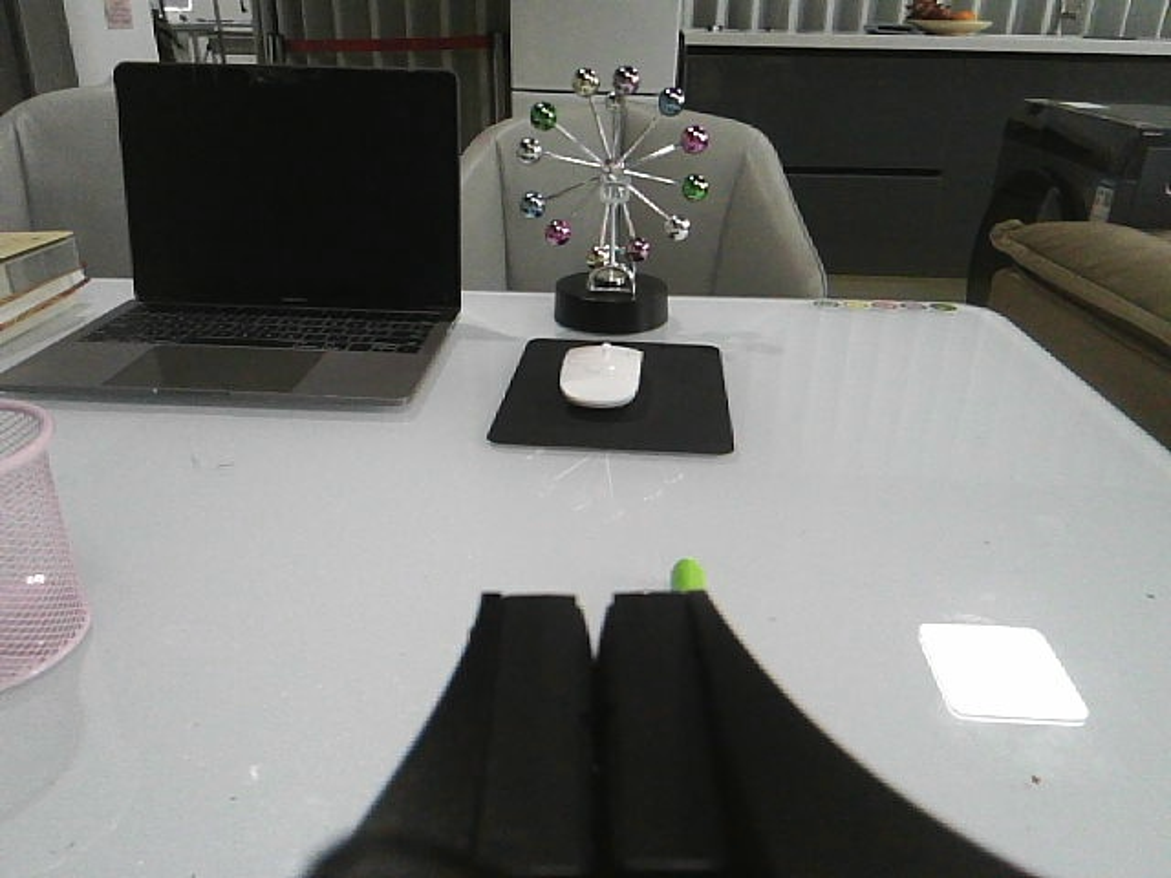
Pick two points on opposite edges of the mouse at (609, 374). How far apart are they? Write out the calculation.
Real size ~ 5.7 cm
Edges: (560, 374), (639, 374)
Size in pixels = 639 - 560 = 79 px
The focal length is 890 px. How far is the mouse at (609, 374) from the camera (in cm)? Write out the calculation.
Depth = focal length * real size / size in pixels = 890 * 5.7 / 79 = 64.2 cm
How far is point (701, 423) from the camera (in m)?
0.612
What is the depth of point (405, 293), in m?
0.817
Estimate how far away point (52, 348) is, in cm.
72.2
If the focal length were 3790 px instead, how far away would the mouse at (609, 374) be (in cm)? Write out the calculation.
Depth = focal length * real size / size in pixels = 3790 * 5.7 / 79 = 273.5 cm
